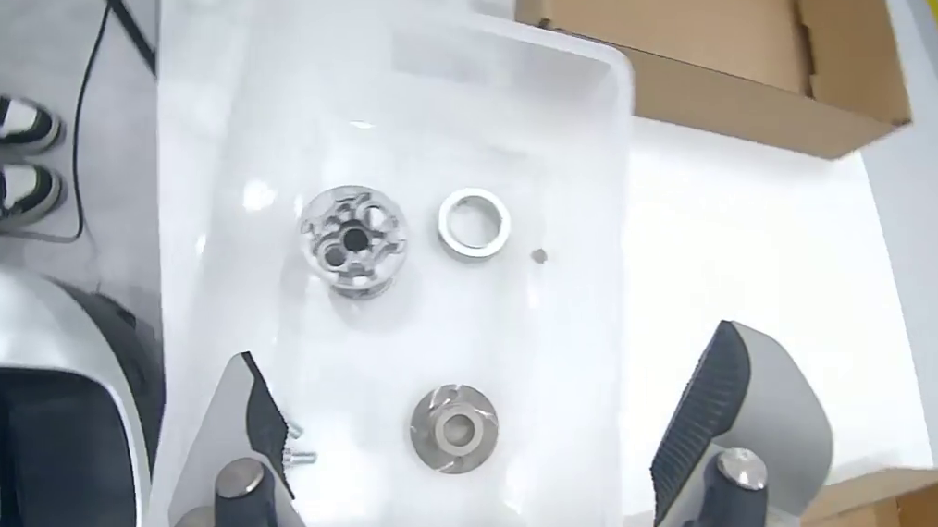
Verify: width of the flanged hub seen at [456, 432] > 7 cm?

No

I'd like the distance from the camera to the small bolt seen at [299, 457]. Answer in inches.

It's about 10 in away.

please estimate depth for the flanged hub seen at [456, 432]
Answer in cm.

28 cm, roughly.

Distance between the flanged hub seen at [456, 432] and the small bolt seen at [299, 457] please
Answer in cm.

9 cm

